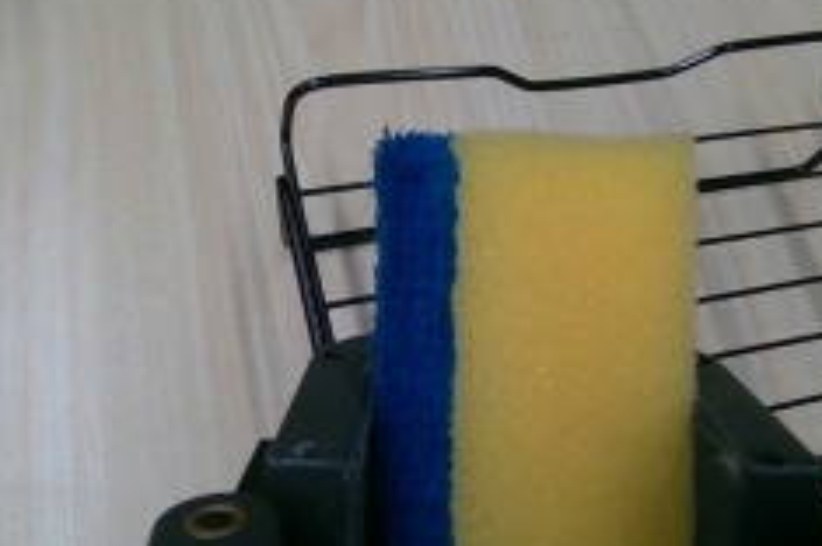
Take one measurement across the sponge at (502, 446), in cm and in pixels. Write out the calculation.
Actual size ≈ 3.1 cm
Edge pixels: (378, 445), (685, 448)
Size in pixels = √((685 - 378)² + (448 - 445)²) = 307 px
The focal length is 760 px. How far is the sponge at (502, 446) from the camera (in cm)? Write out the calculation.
Depth = focal length × actual size / size in pixels = 760 × 3.1 / 307 = 7.7 cm
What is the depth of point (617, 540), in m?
0.076
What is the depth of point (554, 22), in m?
0.298
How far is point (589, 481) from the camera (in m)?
0.076
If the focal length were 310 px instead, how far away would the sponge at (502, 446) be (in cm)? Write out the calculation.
Depth = focal length × actual size / size in pixels = 310 × 3.1 / 307 = 3.1 cm
